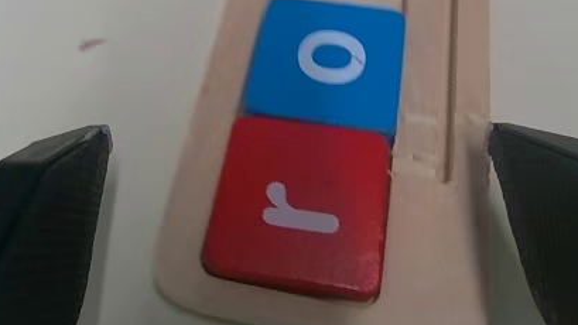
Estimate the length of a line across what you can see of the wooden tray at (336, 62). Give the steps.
True size ≈ 6.1 cm
Edges: (211, 55), (488, 72)
Size in the image = √((488 - 211)² + (72 - 55)²) = 278 px
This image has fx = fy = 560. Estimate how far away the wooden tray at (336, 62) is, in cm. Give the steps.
Depth = focal length · true size / size in the image = 560 · 6.1 / 278 = 12.3 cm
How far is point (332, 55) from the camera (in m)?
0.117
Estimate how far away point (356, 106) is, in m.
0.110
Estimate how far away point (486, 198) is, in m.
0.107
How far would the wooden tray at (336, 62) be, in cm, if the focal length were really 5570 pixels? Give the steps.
Depth = focal length · true size / size in the image = 5570 · 6.1 / 278 = 122.2 cm
